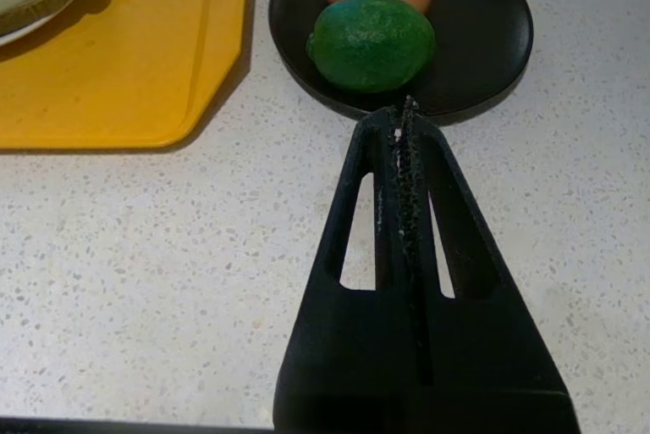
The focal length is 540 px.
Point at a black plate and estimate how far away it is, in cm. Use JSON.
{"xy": [478, 13], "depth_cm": 43.2}
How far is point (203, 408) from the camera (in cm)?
28.3
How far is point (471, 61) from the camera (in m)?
0.41
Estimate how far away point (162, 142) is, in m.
0.35
